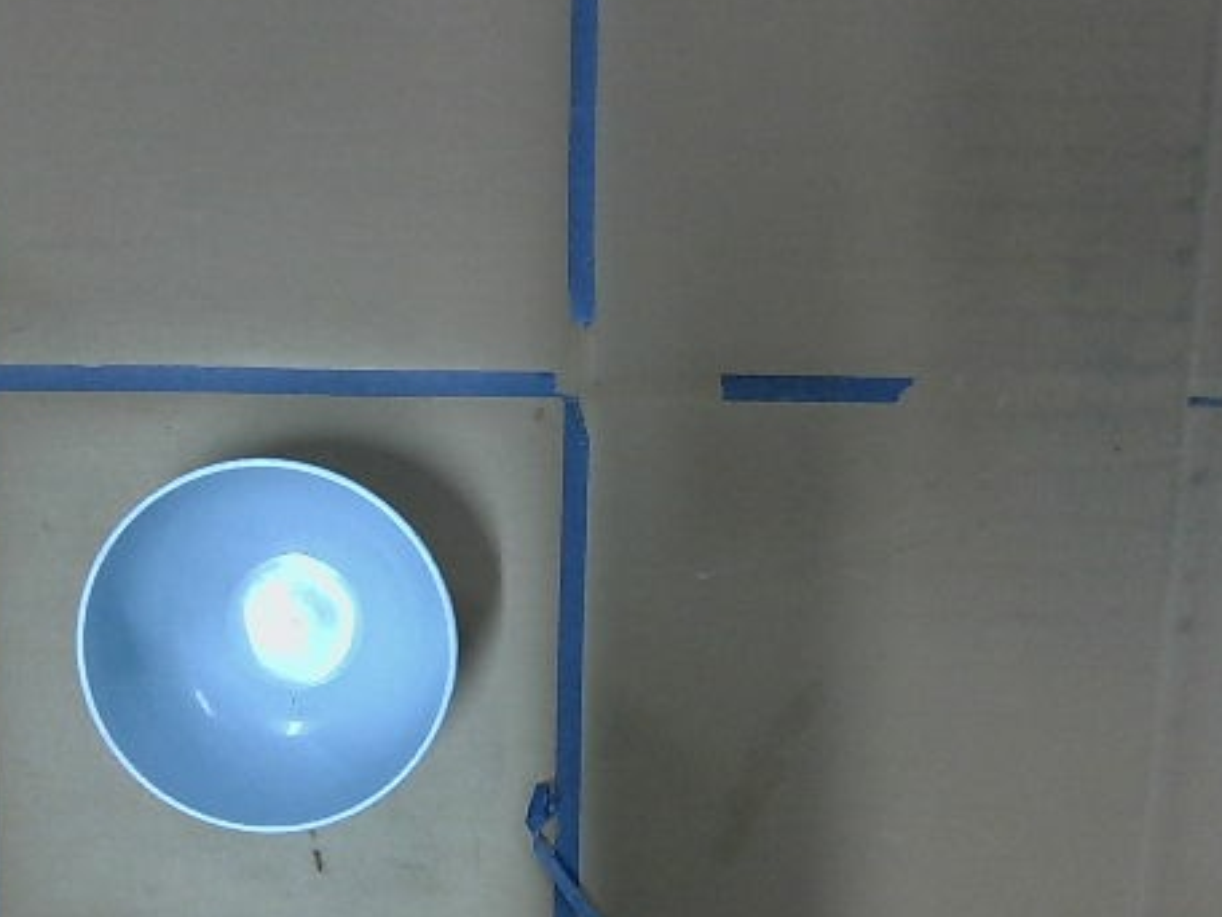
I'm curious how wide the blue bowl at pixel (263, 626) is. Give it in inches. 5 inches
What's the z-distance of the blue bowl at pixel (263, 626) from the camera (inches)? 19 inches
